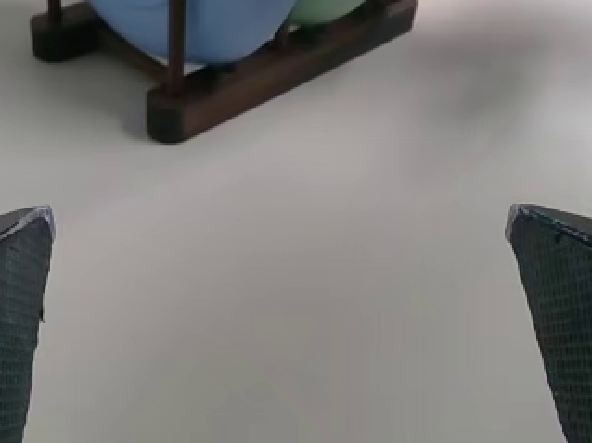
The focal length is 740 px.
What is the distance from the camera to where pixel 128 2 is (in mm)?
339

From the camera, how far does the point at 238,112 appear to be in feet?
1.21

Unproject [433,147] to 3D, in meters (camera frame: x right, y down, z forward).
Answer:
(0.066, -0.037, 0.364)

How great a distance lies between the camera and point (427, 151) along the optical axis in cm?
36.1

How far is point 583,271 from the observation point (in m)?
0.09

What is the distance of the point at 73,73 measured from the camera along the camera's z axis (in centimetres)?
38.7

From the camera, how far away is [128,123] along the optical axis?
0.35 m

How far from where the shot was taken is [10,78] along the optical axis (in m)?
0.38

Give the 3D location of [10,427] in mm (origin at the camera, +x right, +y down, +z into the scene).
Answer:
(-32, 23, 82)

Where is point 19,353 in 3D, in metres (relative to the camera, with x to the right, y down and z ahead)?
(-0.033, 0.016, 0.086)

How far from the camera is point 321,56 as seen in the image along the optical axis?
0.40m

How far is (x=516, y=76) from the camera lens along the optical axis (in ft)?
1.42
